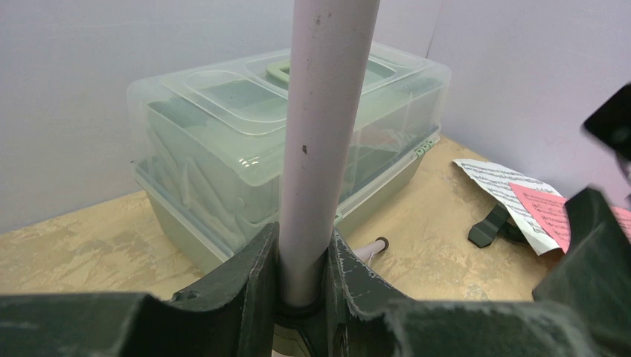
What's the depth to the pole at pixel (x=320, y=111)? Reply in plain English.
The picture puts the pole at pixel (x=320, y=111) at a depth of 82 mm.
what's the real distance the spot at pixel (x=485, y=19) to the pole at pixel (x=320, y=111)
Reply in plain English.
A straight line from the spot at pixel (x=485, y=19) to the pole at pixel (x=320, y=111) would be 754 mm long.
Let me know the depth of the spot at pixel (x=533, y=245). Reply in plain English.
The estimated depth of the spot at pixel (x=533, y=245) from the camera is 444 mm.
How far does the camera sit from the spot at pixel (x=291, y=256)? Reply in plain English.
In camera coordinates, the spot at pixel (x=291, y=256) has a depth of 113 mm.
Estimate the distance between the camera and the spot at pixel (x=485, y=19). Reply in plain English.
The range from the camera to the spot at pixel (x=485, y=19) is 669 mm.
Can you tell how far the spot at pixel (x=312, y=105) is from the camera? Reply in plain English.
The spot at pixel (x=312, y=105) has a depth from the camera of 81 mm.
